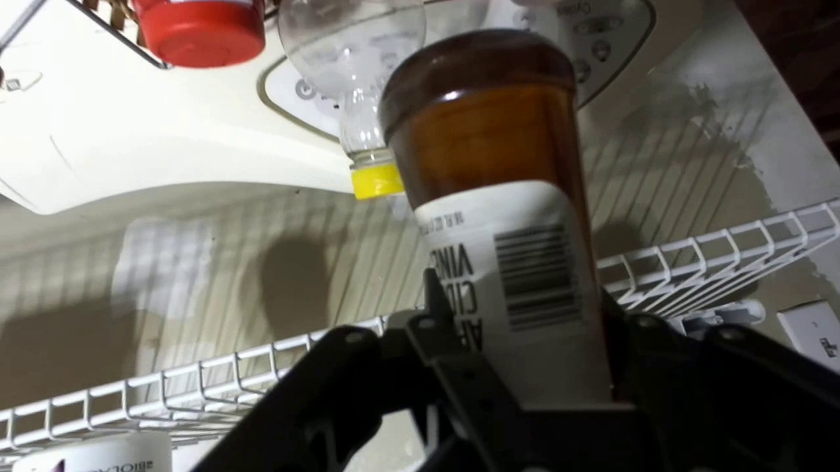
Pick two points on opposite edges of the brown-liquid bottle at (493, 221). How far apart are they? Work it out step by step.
Actual span ≈ 4.7 cm
Edge pixels: (421, 230), (586, 211)
Span in pixels = sqrt((586 - 421)^2 + (230 - 211)^2) = 166 px
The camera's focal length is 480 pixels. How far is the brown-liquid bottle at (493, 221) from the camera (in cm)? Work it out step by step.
Distance from the camera = focal length * actual span / span in pixels = 480 * 4.7 / 166 = 13.6 cm
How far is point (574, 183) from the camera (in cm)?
13.5
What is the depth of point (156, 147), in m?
0.436
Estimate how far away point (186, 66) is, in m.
0.300
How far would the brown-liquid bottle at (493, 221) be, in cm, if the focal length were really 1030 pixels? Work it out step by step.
Distance from the camera = focal length * actual span / span in pixels = 1030 * 4.7 / 166 = 29.2 cm
